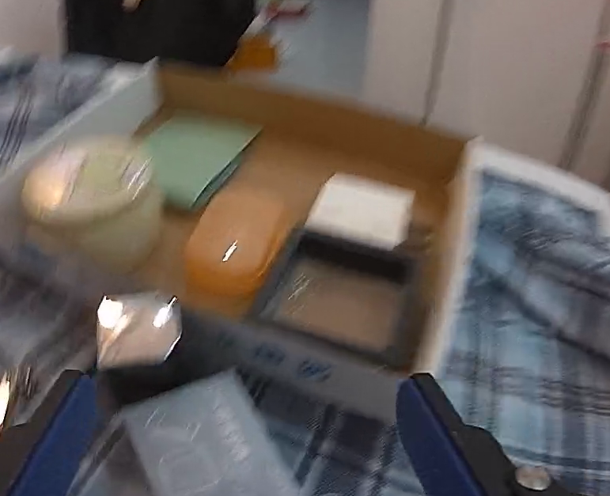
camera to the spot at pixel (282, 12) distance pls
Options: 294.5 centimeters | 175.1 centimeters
294.5 centimeters
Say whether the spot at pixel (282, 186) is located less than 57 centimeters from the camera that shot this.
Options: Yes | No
Yes
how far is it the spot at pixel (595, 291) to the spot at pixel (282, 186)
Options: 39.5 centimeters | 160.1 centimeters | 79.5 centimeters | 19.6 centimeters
19.6 centimeters
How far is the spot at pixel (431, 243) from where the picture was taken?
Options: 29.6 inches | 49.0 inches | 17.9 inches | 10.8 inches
10.8 inches
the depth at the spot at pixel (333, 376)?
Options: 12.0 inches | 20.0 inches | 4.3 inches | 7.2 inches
7.2 inches
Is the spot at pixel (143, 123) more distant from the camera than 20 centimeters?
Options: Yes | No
Yes
